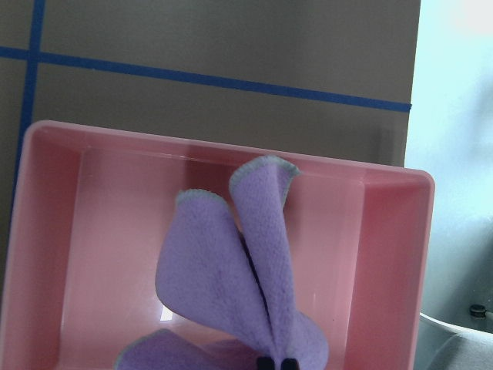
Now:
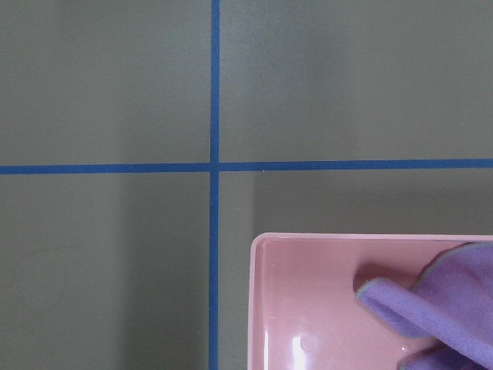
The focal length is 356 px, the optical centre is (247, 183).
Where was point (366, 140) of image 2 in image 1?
[213, 54]
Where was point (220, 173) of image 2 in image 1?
[40, 64]
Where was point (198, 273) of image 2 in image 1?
[1, 175]
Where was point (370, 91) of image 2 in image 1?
[224, 1]
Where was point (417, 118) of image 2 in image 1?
[269, 40]
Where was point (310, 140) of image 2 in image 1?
[152, 44]
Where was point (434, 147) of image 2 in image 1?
[281, 73]
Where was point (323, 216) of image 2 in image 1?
[155, 130]
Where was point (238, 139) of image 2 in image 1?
[66, 28]
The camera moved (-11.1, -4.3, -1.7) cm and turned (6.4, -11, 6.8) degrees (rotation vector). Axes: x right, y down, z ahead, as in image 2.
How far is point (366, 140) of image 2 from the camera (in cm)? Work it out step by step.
Match in image 1: (213, 54)
Lens distortion: small
Corrected for the turn = (213, 54) rotated by (-6.4, 11, -6.8) degrees = (269, 99)
Parallax in x = 269 − 366 = -97 px
Pixels from centre = 269 − 247 = 22 px
Depth = (focal length × move right − pixels from centre × move ahead) ÷ parallax = (356 × (-11.1) − 22 × (-1.7)) ÷ (-97) = (-3951.6 − (-37.4)) ÷ (-97) = -3914.2 ÷ (-97) = 40.4 cm
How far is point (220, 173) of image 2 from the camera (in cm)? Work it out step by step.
Match in image 1: (40, 64)
Lens distortion: small
Corrected for the turn = (40, 64) rotated by (-6.4, 11, -6.8) degrees = (118, 133)
Parallax in x = 118 − 220 = -102 px
Pixels from centre = 118 − 247 = -129 px
Depth = (focal length × move right − pixels from centre × move ahead) ÷ parallax = (356 × (-11.1) − (-129) × (-1.7)) ÷ (-102) = (-3951.6 − 219.3) ÷ (-102) = -4170.9 ÷ (-102) = 40.9 cm
